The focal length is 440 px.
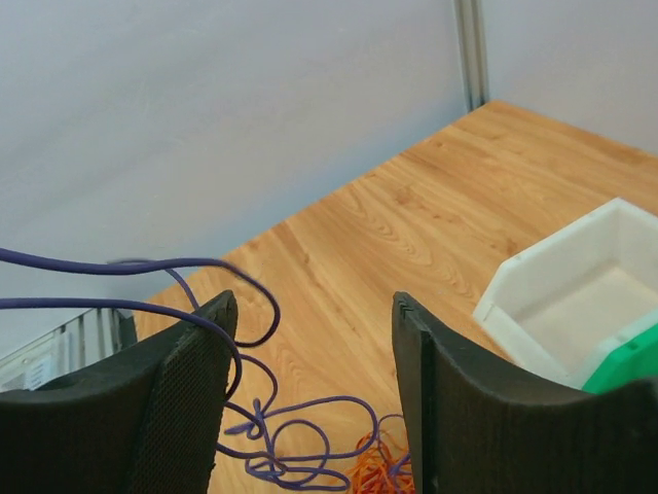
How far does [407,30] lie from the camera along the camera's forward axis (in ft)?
2.27

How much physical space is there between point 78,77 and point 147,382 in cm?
58.3

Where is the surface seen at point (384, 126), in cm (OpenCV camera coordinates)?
(9.6, -20.9, 76.3)

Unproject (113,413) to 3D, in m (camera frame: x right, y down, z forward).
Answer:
(-0.031, 0.024, 0.064)

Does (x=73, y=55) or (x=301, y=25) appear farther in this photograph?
(x=301, y=25)

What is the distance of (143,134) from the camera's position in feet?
1.98

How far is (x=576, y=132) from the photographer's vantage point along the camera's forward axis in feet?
2.14

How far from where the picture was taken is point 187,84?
0.59 metres

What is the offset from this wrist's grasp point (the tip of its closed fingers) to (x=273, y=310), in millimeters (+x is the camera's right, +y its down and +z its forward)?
(-67, 64, 428)

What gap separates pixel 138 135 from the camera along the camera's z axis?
60.0 centimetres

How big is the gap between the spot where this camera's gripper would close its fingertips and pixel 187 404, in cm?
6.1

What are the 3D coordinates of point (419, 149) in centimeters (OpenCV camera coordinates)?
(15.4, -16.4, 74.4)

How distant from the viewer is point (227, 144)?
661 mm

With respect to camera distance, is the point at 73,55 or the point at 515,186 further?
the point at 515,186

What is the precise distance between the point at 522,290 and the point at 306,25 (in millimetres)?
461

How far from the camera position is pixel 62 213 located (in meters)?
0.61

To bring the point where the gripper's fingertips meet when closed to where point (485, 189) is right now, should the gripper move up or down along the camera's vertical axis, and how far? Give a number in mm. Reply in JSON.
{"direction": "up", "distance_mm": 99}

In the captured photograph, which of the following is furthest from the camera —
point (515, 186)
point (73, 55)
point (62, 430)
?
point (515, 186)

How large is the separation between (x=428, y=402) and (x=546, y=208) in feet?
1.77

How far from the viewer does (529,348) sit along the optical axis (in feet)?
1.27

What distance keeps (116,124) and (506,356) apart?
0.55 meters

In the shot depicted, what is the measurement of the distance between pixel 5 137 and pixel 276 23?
37.1 cm

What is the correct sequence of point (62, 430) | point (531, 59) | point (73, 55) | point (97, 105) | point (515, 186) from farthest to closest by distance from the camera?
point (531, 59)
point (515, 186)
point (97, 105)
point (73, 55)
point (62, 430)

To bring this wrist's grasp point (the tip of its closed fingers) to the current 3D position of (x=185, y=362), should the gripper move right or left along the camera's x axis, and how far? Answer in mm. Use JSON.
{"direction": "left", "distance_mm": 26}

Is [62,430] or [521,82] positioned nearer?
[62,430]

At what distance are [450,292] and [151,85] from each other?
18.18 inches

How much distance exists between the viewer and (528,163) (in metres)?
0.63
